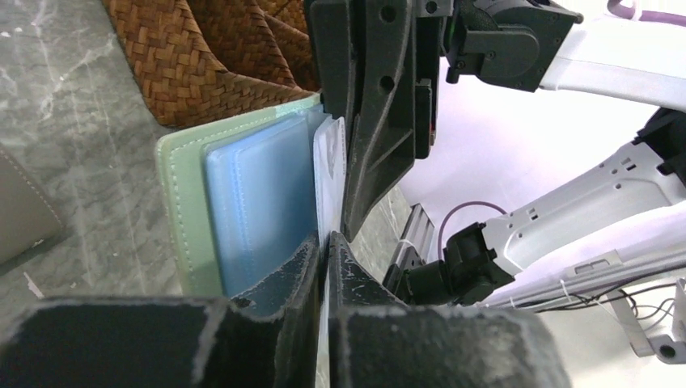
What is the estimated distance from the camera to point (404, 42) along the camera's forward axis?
0.552ft

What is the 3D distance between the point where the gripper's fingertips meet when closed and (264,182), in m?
0.04

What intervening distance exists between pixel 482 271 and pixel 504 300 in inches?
15.53

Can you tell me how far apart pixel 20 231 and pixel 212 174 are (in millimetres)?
132

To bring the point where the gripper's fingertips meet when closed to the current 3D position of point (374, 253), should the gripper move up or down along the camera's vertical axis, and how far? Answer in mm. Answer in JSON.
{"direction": "down", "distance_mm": 65}

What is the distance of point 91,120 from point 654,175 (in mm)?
495

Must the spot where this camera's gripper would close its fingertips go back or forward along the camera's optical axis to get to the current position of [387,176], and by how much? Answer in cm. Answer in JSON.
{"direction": "forward", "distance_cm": 6.3}

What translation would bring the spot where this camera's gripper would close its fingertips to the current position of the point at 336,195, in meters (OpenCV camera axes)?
(0.003, -0.018, 0.011)

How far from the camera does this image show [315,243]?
124 mm

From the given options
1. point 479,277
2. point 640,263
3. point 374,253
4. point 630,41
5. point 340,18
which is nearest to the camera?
point 340,18

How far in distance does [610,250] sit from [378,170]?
2.442ft

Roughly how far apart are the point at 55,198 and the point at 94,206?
2.0 cm

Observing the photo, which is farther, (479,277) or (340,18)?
(479,277)

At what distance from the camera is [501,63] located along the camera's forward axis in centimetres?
25.3

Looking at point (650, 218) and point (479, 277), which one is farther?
point (650, 218)

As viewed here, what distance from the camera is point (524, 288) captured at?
761mm

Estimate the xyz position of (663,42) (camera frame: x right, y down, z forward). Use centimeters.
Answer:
(24.0, -11.5, 25.8)

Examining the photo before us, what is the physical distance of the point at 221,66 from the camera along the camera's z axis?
0.26m

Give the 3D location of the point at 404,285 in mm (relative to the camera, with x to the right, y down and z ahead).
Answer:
(90, 130, 508)

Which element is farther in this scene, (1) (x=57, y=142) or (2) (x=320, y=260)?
(1) (x=57, y=142)

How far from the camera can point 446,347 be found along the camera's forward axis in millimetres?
31

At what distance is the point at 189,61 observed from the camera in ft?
0.86

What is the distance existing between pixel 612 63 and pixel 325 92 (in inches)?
9.24

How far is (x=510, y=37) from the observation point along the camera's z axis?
239 millimetres

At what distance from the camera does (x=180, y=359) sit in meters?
0.03

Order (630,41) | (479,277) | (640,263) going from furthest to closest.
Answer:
1. (640,263)
2. (479,277)
3. (630,41)

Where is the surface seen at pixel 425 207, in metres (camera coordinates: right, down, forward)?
(0.189, 0.025, 0.797)
